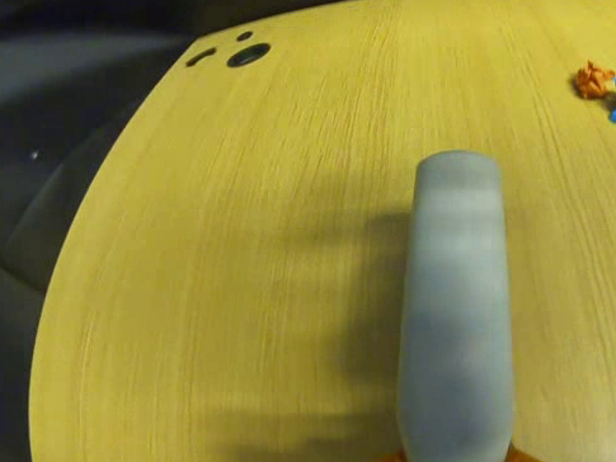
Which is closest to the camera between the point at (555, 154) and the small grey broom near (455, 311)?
small grey broom near (455, 311)
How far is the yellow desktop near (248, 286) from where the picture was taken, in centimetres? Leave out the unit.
25.3
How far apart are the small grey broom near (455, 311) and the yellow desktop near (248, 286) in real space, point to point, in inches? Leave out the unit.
6.4
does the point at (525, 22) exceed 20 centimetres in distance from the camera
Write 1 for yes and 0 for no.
1
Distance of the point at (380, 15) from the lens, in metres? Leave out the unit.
0.420
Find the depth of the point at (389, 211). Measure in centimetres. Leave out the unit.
24.7
